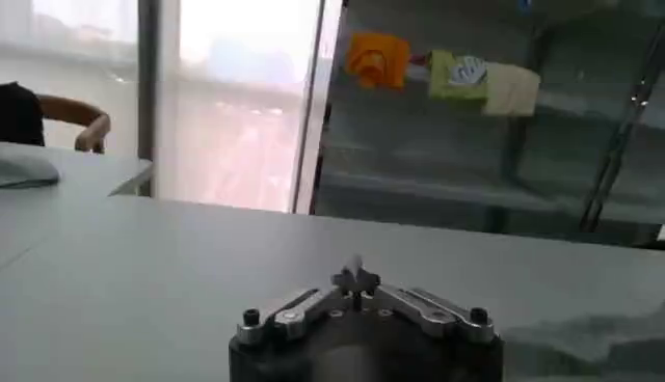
Q: Say which is more distant from the camera: the point seen at <582, 338> or pixel <579, 167>.
A: pixel <579, 167>
Q: Is the camera more than 20 in away from pixel <217, 234>? True or false?
A: false
Q: I'd like the distance from the camera to pixel <78, 236>. (in inches) A rough figure will do.
A: 15 in
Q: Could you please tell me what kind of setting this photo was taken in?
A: It looks like an indoor room with plain, pale tabletops beside a bright window area and dark glass panels.
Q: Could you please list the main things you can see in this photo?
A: I can see a robot gripper, pale tables, part of a wooden chair with something black by it, hanging cloths, a bright window area and dark glass panels.
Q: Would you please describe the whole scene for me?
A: A black and metallic gripper reaches in from the bottom of the view over a pale, mostly empty table. Behind it, a bright window area with a pale covering is on the left, and dark reflective panels are on the right with orange, yellow-green and cream cloths in front of them. Part of a wooden chair and a dark item are visible at the far left.
Q: Pick the farther one: pixel <127, 305> or pixel <224, 70>.
A: pixel <224, 70>
